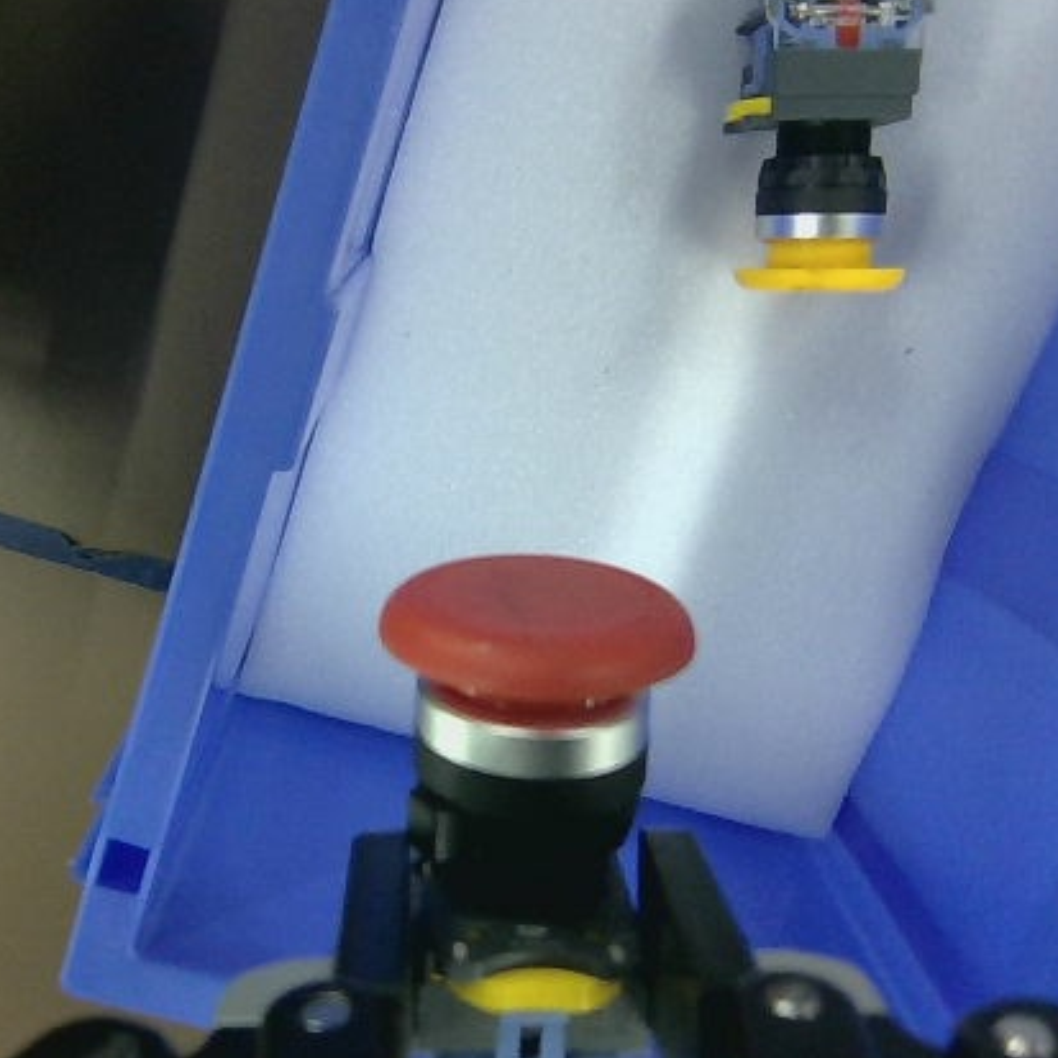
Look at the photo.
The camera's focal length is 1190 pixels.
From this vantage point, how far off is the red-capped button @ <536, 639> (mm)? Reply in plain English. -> Along the camera's viewing axis, the red-capped button @ <536, 639> is 140 mm out.
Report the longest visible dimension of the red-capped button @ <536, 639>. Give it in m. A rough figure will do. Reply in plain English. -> The longest measurement of the red-capped button @ <536, 639> is around 0.04 m.
